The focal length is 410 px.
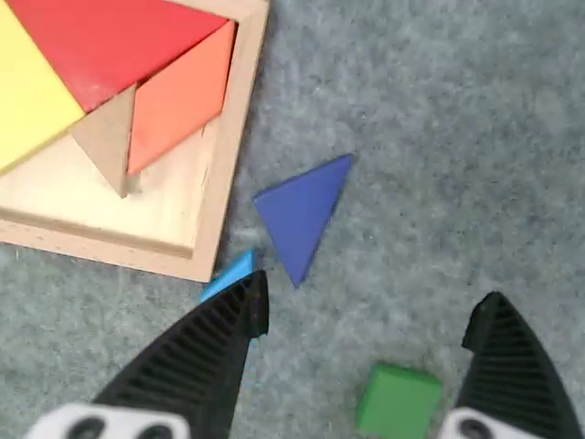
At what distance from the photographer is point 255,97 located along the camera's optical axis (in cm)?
18.1

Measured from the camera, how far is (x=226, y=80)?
0.573 feet

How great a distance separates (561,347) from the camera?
0.212m

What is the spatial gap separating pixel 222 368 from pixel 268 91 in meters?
0.125

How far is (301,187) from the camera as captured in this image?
18.5 centimetres

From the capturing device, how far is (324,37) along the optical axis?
17.7cm

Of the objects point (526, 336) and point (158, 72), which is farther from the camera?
point (158, 72)

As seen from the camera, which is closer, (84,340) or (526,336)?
(526,336)

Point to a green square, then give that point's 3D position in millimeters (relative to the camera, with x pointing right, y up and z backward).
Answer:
(398,401), at (55, -93, -209)

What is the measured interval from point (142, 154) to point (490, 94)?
155mm

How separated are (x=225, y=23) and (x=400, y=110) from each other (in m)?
0.083

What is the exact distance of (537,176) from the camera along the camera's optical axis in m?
0.194

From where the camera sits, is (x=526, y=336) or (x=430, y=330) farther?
(x=430, y=330)

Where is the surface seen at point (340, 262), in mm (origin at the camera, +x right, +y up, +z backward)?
(25, -23, -200)

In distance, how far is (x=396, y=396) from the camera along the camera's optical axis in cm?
20.8

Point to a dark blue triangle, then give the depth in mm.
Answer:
(302,212), 187 mm

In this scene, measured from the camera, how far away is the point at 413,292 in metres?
0.204

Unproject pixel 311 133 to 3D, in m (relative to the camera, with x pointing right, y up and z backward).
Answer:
(0.010, 0.036, -0.185)

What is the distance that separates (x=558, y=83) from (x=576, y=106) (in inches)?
0.54
